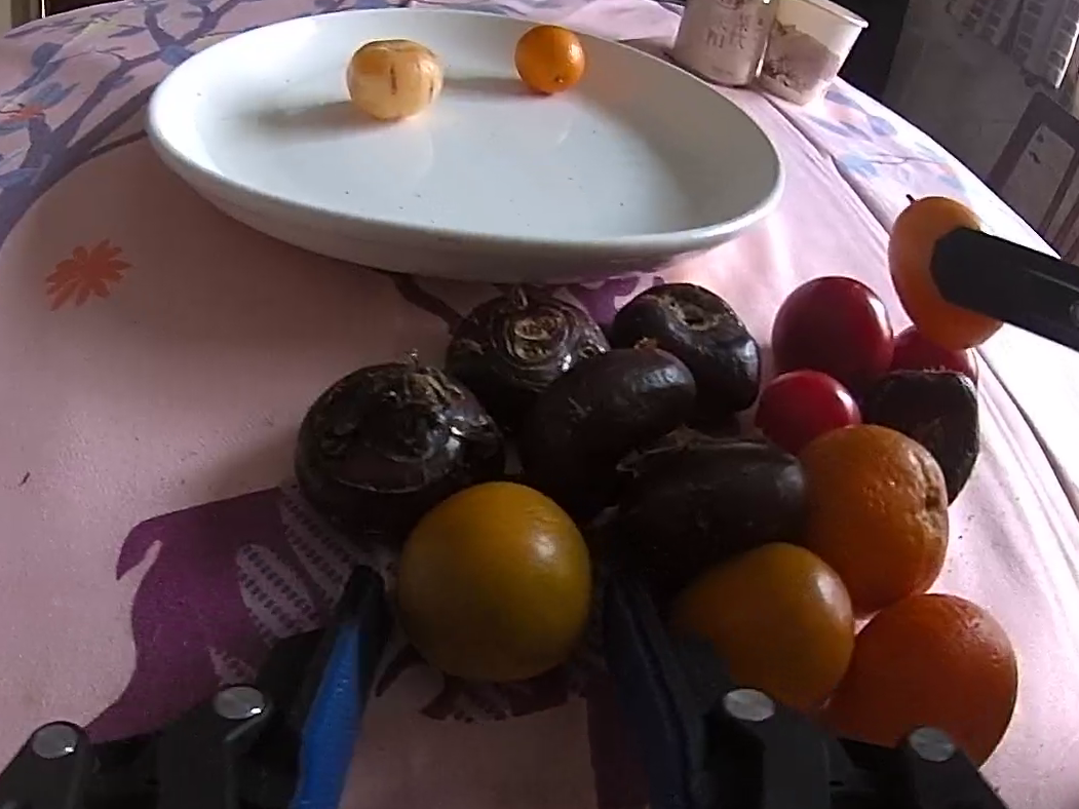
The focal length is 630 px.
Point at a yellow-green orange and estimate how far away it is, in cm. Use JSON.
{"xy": [494, 580], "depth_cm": 10.0}
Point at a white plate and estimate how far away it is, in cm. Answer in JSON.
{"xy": [706, 205], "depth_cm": 22.4}
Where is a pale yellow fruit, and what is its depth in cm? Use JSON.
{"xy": [394, 79], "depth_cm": 23.0}
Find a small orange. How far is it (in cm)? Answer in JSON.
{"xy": [548, 58], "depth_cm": 27.8}
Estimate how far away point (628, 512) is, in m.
0.12
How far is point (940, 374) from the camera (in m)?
0.15
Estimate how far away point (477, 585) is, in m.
0.10
